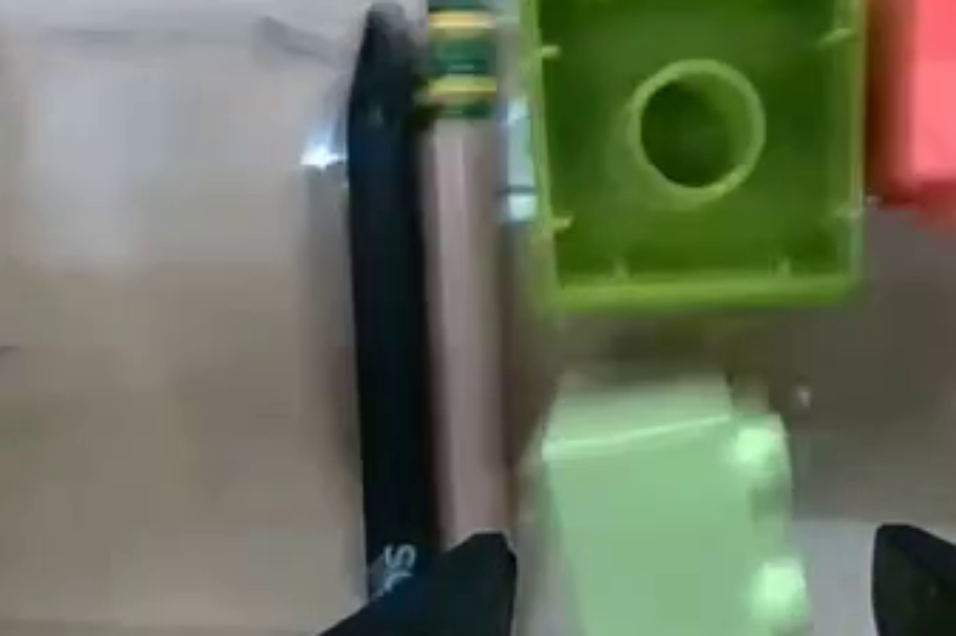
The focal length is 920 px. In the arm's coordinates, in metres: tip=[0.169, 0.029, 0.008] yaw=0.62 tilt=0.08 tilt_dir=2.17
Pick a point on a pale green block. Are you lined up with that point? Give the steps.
Pale green block: at (668, 574)
Going straight down, the gripper lands at: (701, 571)
Gap right in the picture ≈ -0.005 m
Gap up in the picture ≈ 0.002 m
Picture right, in the arm's axes = (cos(yaw), sin(yaw)) = (cos(0.62), sin(0.62)) = (0.814, 0.581)
Picture up, in the arm's axes = (-sin(yaw), cos(yaw)) = (-0.581, 0.814)
Move = gap right × picture right + gap up × picture up = -0.005 × (0.814, 0.581) + 0.002 × (-0.581, 0.814) = (-0.005, -0.001) m
New position = tip + move = (0.169, 0.029) + (-0.005, -0.001) = (0.164, 0.028) m
Length of the move = √((-0.005)² + (-0.001)²) = 0.005 m
Lined up (within 0.02 m)? 0.005 < 0.02, so yes
